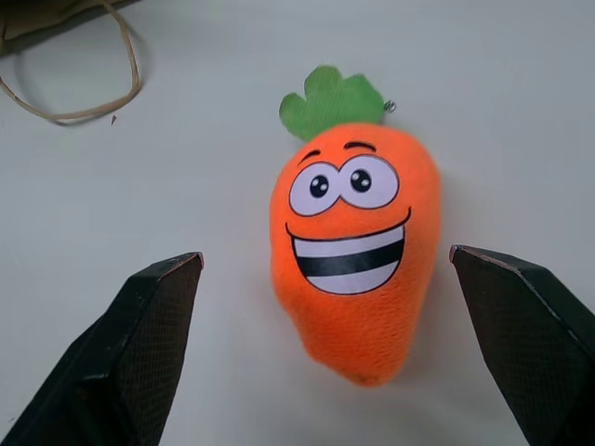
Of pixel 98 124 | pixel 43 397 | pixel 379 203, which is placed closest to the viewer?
pixel 43 397

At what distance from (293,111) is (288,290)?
3.24 inches

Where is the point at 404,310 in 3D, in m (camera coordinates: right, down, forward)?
(0.036, 0.028, 0.118)

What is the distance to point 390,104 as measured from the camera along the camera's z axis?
0.187m

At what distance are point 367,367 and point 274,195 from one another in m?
0.071

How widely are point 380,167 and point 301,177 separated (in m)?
0.029

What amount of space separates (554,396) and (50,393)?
8.4cm

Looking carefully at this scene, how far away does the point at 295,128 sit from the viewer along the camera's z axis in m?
0.165

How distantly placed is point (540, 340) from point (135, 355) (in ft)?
0.241

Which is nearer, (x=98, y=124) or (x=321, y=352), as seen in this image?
(x=321, y=352)

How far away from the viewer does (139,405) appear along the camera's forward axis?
0.064m

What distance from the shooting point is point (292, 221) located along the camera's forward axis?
5.20 inches

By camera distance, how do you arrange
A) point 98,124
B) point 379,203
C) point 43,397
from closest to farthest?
point 43,397, point 379,203, point 98,124

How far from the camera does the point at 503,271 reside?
79 mm

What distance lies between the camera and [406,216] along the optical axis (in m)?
0.121

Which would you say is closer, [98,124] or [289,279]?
[289,279]

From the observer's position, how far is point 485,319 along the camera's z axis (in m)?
0.087

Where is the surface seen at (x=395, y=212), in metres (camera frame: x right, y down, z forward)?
(0.034, -0.003, 0.121)

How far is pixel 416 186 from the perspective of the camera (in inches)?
4.94

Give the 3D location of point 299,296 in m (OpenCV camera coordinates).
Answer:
(0.002, 0.025, 0.125)

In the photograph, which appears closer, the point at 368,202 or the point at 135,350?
the point at 135,350

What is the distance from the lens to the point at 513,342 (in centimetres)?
7.5
